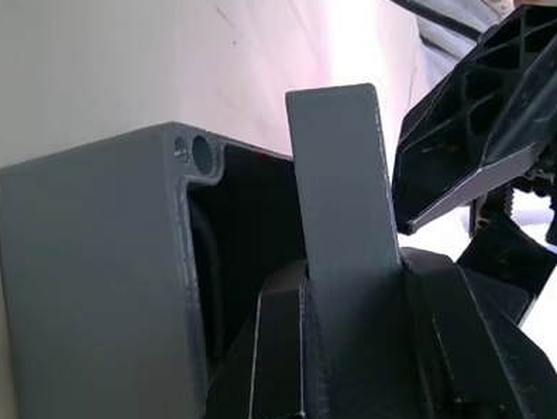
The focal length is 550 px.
<question>Judge whether the point at 7,78 lies more than 20 centimetres away from the camera.</question>
<answer>no</answer>
<question>Let me know the depth of the box @ 99,330. (in cm)</question>
<answer>10.1 centimetres</answer>
<question>Is it the case that the point at 89,31 lies farther from the camera than the point at 4,55?</question>
<answer>yes</answer>
<question>What's the z-distance of the point at 185,0 from the camera? (in cm)</question>
<answer>17.5 centimetres</answer>
